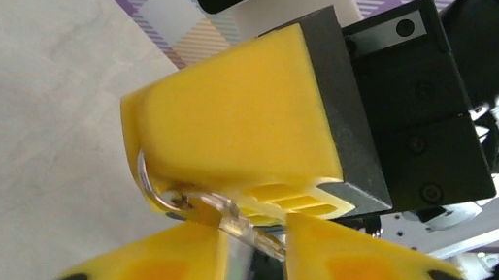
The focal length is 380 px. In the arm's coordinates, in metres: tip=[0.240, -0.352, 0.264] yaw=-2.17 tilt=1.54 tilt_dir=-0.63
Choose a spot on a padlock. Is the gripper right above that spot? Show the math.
Padlock: at (229, 219)
Going straight down, the gripper lands at: (255, 233)
Gap right in the picture ≈ -0.013 m
Gap up in the picture ≈ -0.008 m, ignoring height (the point only appears above the landing spot because of the viewpoint)
Picture right, in the arm's axes = (cos(yaw), sin(yaw)) = (cos(-2.17), sin(-2.17)) = (-0.564, -0.826)
Picture up, in the arm's axes = (-sin(yaw), cos(yaw)) = (0.826, -0.564)
Move = gap right · picture right + gap up · picture up = -0.013 · (-0.564, -0.826) + (-0.008) · (0.826, -0.564) = (0.001, 0.015) m
Target = tip + move = (0.240, -0.352) + (0.001, 0.015) = (0.241, -0.337) m
Length of the move = √(0.001² + 0.015²) = 0.015 m
Lined up (within 0.02 m)? 0.015 < 0.02, so yes
